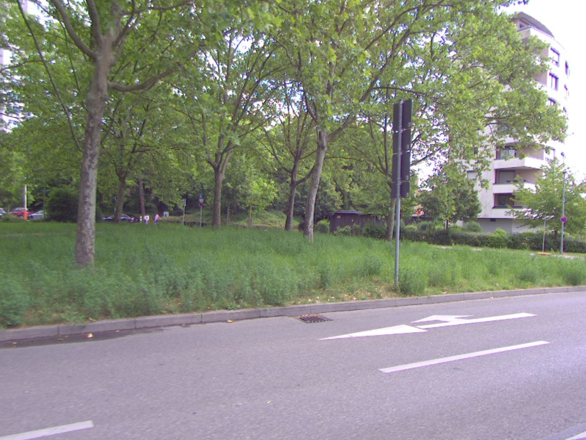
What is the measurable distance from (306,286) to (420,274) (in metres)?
2.58

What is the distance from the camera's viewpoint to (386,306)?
8.57m

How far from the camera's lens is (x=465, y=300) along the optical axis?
31.1 feet

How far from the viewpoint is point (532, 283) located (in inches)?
458

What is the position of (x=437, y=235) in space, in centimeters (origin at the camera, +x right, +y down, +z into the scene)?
(1274, 136, 4068)

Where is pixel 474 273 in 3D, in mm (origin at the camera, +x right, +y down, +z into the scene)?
(4567, 1320, 11706)

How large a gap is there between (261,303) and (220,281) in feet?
2.58

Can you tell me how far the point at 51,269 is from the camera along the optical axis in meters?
7.85

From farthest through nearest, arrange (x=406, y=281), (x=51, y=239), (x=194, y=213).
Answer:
1. (x=194, y=213)
2. (x=51, y=239)
3. (x=406, y=281)

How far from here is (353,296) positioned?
8.66 m

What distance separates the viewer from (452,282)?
1027 centimetres

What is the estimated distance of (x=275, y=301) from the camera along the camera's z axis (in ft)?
25.3

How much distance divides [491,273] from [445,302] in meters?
3.05

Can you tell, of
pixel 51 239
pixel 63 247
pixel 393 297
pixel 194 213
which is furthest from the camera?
pixel 194 213

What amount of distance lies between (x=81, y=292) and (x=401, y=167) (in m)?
6.85

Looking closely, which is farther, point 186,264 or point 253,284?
point 186,264

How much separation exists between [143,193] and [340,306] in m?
56.1

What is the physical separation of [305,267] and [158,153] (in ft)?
97.7

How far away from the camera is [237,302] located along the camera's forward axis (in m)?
7.39

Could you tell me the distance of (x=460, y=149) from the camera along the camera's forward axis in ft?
72.7

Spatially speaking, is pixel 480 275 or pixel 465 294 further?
pixel 480 275

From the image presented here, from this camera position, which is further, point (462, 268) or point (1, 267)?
point (462, 268)

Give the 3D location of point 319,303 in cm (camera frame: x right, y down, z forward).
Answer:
(46, 142, 793)
